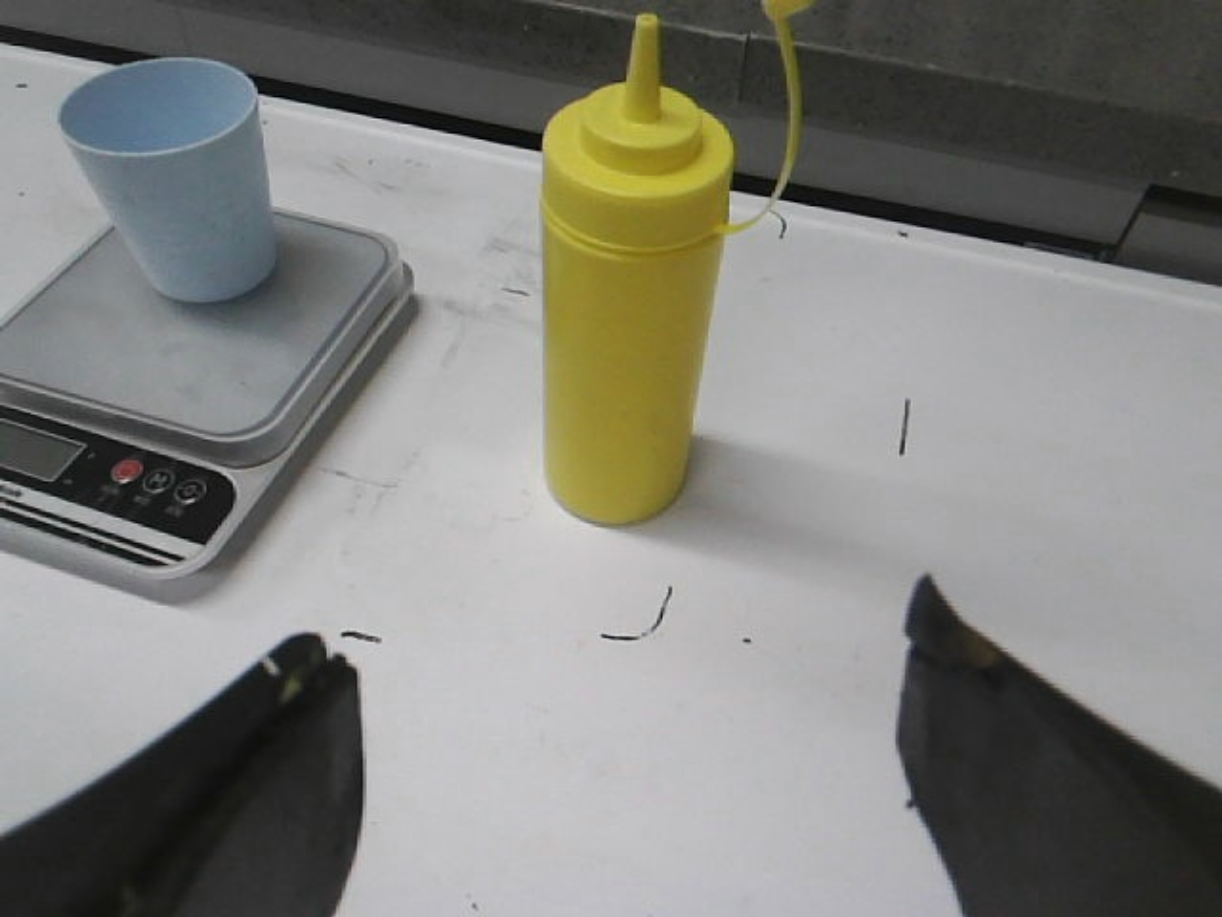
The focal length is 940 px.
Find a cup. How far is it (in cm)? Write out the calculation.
Position in the image: (163, 134)
Edge pixels: (152, 59), (182, 298)
Apparent size = √((182 - 152)² + (298 - 59)²) = 241 px
Physical size ≈ 9.9 cm
Depth = focal length · physical size / apparent size = 940 · 9.9 / 241 = 38.6 cm
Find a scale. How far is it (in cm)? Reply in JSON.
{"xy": [159, 419], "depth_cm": 38.2}
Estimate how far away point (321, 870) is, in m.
0.103
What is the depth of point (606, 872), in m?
0.308
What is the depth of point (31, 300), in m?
0.423
